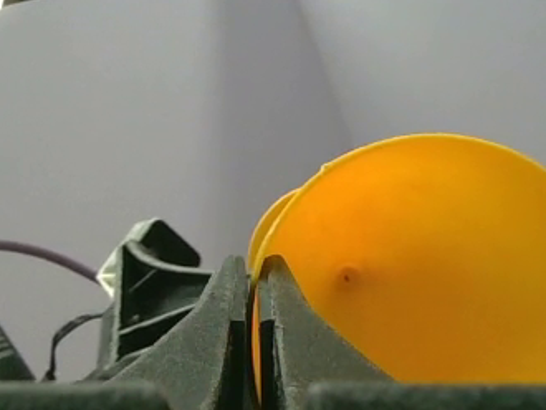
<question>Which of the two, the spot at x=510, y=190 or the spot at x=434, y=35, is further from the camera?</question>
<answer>spot at x=434, y=35</answer>
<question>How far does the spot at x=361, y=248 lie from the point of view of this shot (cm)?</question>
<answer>17.6</answer>
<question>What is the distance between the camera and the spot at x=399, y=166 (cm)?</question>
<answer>16.4</answer>
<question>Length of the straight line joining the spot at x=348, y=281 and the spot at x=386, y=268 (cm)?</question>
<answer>1.1</answer>
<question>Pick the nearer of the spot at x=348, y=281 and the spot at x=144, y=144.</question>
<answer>spot at x=348, y=281</answer>
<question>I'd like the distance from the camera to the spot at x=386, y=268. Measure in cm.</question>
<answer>17.7</answer>
